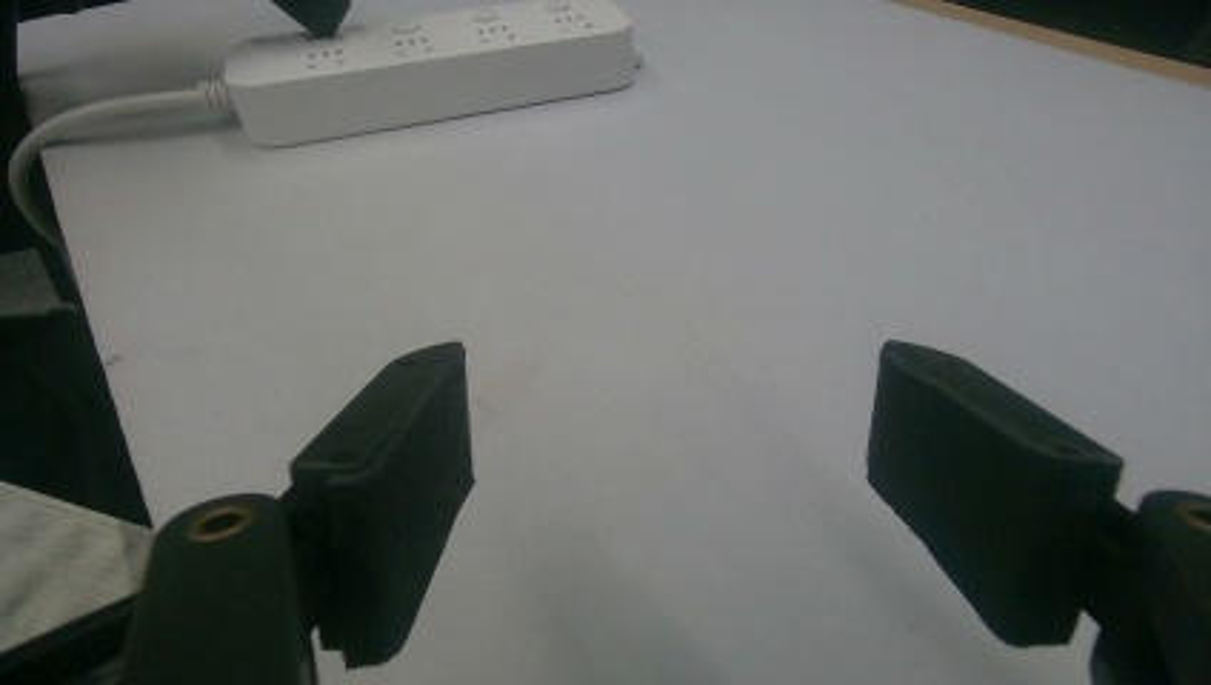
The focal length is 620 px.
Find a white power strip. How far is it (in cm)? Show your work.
Pixel: (446, 64)
Endpoints: (231, 97), (633, 43)
Size in pixels = √((633 − 231)² + (97 − 43)²) = 406 px
Real size ≈ 19.7 cm
Depth = focal length × real size / size in pixels = 620 × 19.7 / 406 = 30.1 cm
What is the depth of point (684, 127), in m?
0.311
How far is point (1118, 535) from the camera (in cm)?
6.9
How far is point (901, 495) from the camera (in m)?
0.094
